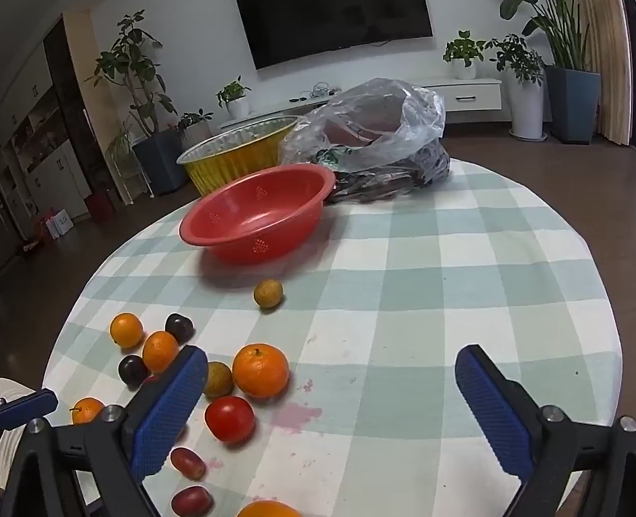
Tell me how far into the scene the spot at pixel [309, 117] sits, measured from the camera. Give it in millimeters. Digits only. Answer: 456
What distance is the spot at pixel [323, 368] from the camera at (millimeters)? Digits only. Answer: 217
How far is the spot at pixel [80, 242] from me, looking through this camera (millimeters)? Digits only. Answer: 2403
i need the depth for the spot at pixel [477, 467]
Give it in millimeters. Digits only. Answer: 128
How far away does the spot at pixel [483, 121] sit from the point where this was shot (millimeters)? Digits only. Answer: 2024
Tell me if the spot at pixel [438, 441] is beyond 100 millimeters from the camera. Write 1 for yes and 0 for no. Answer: 1
